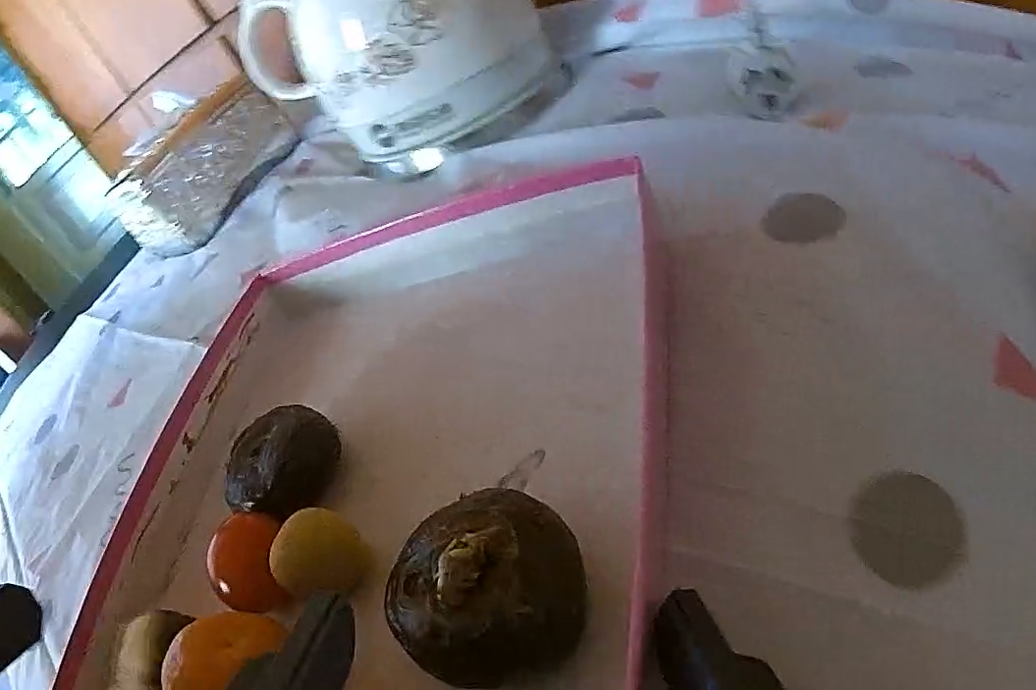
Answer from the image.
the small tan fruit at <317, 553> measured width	2.7cm
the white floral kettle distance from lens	27.3cm
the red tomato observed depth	15.7cm
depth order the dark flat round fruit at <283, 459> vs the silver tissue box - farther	the silver tissue box
